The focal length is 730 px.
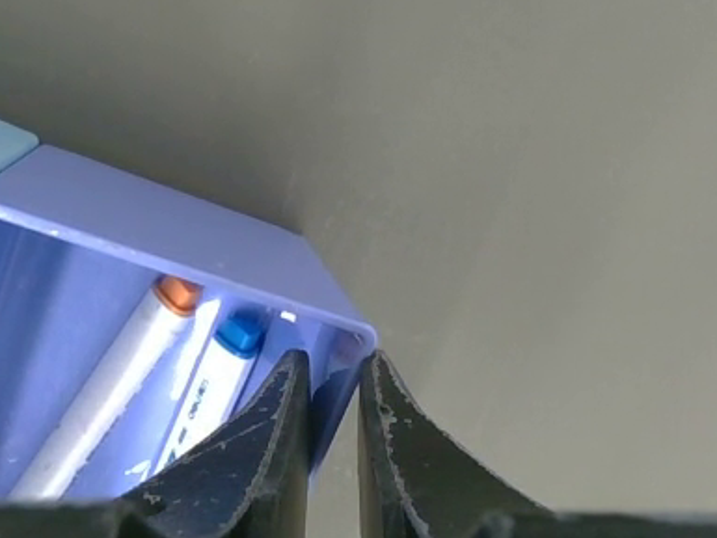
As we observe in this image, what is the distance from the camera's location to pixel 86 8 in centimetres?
17.1

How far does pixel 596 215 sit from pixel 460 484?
5.95 inches

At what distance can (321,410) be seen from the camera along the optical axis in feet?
0.444

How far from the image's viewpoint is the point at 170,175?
0.188 metres

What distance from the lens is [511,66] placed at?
0.197 m

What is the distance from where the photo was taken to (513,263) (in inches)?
8.42

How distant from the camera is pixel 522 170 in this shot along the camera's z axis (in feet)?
0.676

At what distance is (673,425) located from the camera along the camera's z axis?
242mm

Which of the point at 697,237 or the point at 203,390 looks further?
the point at 697,237

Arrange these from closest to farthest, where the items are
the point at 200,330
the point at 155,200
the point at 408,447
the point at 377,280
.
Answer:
the point at 408,447 < the point at 155,200 < the point at 200,330 < the point at 377,280

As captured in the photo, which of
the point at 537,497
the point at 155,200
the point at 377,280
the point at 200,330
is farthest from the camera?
the point at 537,497

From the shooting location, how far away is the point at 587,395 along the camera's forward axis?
232 millimetres

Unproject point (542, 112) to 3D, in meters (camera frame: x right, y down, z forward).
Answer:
(0.051, -0.043, 0.203)

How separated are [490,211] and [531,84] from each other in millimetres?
36

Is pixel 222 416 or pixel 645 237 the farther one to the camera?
pixel 645 237

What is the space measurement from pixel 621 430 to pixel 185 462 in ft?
0.613

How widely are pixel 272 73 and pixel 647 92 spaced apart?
0.347 feet

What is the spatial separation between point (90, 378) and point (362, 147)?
92 millimetres

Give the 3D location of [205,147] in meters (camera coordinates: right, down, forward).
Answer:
(-0.039, -0.031, 0.188)

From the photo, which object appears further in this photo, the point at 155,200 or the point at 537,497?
the point at 537,497

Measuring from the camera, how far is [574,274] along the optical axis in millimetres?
219

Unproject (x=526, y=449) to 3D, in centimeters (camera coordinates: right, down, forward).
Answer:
(5.3, 5.8, 23.3)

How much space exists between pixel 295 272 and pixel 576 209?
0.337 ft
